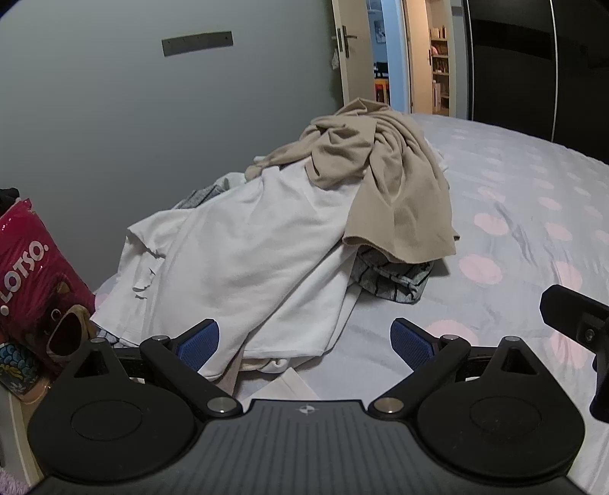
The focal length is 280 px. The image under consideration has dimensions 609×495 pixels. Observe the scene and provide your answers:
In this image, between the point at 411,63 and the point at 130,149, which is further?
the point at 411,63

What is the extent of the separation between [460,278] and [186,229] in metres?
0.374

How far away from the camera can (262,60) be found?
152.1 centimetres

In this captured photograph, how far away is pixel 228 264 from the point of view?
30.0 cm

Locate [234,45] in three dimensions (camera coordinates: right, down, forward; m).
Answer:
(-0.430, -1.252, 1.328)

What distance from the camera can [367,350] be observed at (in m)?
0.283

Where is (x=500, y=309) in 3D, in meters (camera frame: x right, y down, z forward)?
(0.244, 0.069, 0.291)

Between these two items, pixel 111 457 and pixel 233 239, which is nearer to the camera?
pixel 111 457

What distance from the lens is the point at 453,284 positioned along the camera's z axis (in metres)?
0.338

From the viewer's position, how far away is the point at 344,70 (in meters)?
1.963

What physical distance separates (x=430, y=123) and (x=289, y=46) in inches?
48.05

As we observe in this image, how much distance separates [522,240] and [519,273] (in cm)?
10.3

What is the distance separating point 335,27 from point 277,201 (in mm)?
2285

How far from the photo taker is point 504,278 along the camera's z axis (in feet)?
1.079

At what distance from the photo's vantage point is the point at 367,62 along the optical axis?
7.079 feet

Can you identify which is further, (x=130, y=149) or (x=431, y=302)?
(x=130, y=149)

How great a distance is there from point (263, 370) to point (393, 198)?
0.267 meters

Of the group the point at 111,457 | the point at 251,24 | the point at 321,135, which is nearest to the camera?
the point at 111,457

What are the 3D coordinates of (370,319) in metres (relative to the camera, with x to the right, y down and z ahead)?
(0.073, 0.075, 0.316)

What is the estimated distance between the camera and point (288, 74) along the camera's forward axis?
1.727 metres

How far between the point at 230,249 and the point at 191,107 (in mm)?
1379

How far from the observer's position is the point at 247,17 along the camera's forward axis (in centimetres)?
129.3

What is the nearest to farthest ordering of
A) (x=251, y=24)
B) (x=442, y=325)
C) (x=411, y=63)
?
1. (x=442, y=325)
2. (x=251, y=24)
3. (x=411, y=63)
